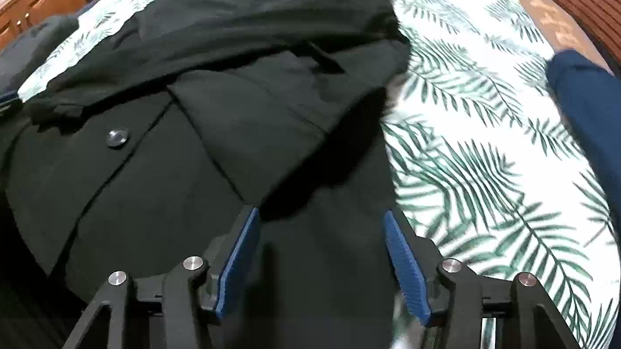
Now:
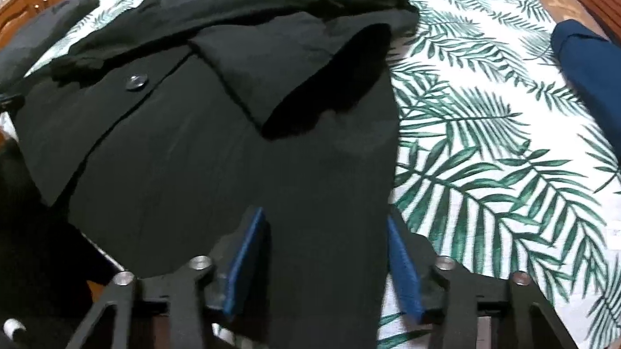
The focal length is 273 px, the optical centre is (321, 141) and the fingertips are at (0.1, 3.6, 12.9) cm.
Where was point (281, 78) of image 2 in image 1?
[270, 158]
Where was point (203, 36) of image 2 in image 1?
[183, 84]
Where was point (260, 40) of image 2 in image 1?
[245, 96]
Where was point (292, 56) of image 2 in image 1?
[282, 126]
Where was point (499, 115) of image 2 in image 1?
[494, 170]
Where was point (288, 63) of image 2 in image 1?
[278, 136]
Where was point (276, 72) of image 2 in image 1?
[265, 150]
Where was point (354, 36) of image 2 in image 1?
[349, 108]
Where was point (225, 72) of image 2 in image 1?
[208, 142]
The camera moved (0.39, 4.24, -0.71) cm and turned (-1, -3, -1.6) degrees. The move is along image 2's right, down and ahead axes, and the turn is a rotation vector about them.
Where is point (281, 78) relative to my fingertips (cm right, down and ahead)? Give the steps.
Same point in image 1: (270, 158)
Lens distortion: small
Corrected for the turn = (270, 158) rotated by (1, 3, 1.6) degrees = (284, 152)
Parallax in y = 152 - 78 = 74 px
Pixels from centre = 152 - 141 = 11 px
Depth = (focal length * move down - pixels from centre * move ahead) / parallax = (273 * 4.24 - 11 * (-0.71)) / 74 = (1157.52 - (-7.81)) / 74 = 1165.33 / 74 = 15.7 cm
Right of the camera: about -2.4 cm
Down from the camera: about -3.8 cm
From the fingertips = (right, down, depth) - fingertips = (-2.4, -3.8, 15.7) - (0.1, 3.6, 12.9) = (-2.5, -7.4, 2.8) cm
Between the fingers? no
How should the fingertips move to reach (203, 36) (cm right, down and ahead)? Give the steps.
Same point in image 1: (183, 84)
Lens distortion: too large to triangulate
Estimated depth: about 22.8 cm
Right of the camera: about -11.2 cm
Down from the camera: about -10.0 cm
From the fingertips = (right, down, depth) - fingertips = (-11.2, -10.0, 22.8) - (0.1, 3.6, 12.9) = (-11.3, -13.6, 9.9) cm
Between the fingers? no
